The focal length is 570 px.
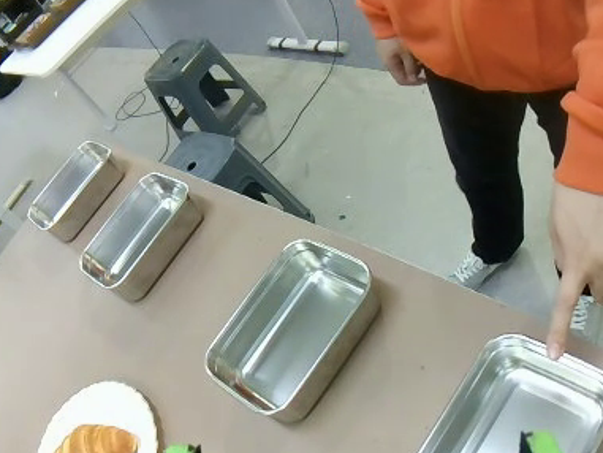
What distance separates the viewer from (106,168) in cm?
96.3

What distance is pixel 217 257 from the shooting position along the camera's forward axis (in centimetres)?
75.7

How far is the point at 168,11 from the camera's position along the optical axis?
3727mm

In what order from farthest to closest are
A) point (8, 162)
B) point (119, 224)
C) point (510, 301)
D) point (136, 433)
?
point (8, 162)
point (510, 301)
point (119, 224)
point (136, 433)

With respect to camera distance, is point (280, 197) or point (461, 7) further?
point (280, 197)

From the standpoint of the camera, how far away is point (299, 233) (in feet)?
2.343

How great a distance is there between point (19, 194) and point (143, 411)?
2.937m

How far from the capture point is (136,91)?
3.203 m

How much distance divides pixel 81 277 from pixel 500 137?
2.718 feet

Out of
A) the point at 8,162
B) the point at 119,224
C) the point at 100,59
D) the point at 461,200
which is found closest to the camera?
the point at 119,224

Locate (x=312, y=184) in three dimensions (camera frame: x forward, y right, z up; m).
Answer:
(2.076, 0.039, 0.153)

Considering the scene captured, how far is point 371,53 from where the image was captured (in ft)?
7.673

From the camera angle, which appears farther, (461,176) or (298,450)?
(461,176)

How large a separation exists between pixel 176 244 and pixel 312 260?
0.241m

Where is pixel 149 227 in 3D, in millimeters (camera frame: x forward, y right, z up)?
(864, -234, 2)

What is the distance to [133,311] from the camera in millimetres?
775

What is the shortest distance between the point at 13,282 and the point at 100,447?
505 mm

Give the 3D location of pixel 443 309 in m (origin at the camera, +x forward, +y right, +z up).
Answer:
(0.561, 0.144, -0.083)

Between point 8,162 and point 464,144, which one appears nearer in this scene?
point 464,144

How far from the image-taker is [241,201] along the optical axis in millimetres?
802

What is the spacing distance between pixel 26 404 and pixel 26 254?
341mm

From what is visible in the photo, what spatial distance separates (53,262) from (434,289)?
0.686 meters

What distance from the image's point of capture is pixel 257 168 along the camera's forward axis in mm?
1721
